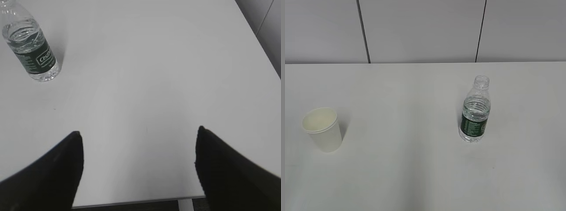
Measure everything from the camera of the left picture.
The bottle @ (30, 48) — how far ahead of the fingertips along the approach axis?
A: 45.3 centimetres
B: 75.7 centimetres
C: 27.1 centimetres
C
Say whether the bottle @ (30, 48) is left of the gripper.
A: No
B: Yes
B
